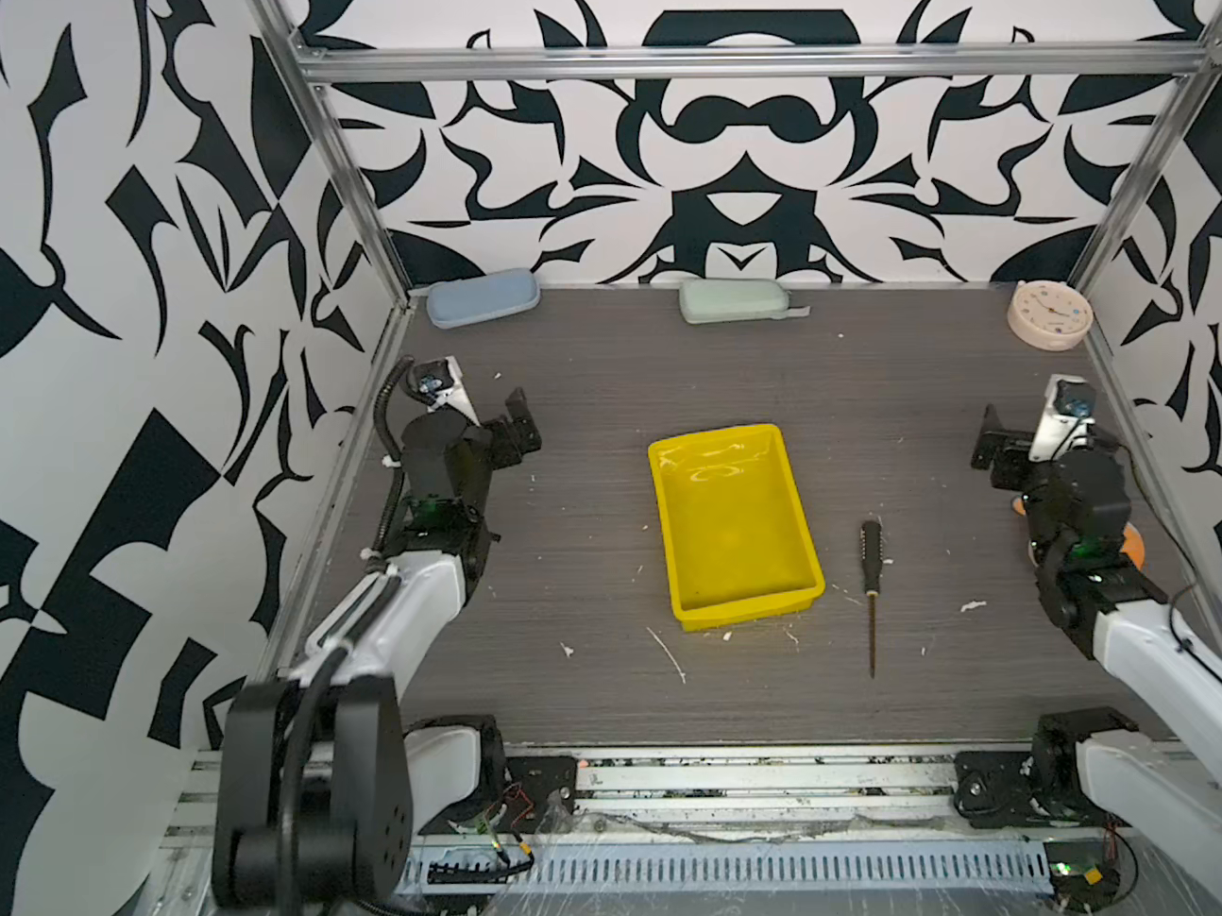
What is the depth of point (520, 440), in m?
0.816
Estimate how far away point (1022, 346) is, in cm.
116.3
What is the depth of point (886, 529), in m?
0.950
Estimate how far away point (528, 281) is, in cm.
120.1
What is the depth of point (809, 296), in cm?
122.6
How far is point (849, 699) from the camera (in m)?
0.818
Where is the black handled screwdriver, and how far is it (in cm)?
(870, 539), 92.3 cm
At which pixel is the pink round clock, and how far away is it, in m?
(1048, 314), 1.165 m
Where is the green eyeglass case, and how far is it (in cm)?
(701, 302), 117.1 cm
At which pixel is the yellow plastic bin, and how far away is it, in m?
(737, 544), 0.930 m
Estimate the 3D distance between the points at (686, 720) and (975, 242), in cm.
87.8
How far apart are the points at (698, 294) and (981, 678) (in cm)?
68.4
